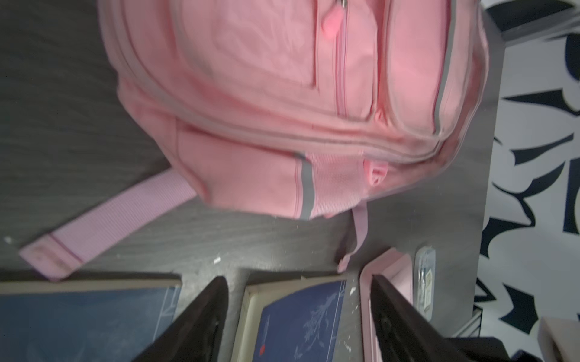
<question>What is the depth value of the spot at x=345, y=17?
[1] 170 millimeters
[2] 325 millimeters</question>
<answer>1</answer>
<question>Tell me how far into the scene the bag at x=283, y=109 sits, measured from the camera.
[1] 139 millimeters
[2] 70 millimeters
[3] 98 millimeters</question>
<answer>1</answer>
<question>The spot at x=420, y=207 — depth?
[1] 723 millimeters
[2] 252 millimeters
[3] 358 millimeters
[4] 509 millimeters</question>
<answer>3</answer>
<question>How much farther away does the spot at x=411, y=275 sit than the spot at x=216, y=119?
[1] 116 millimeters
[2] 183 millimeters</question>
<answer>2</answer>
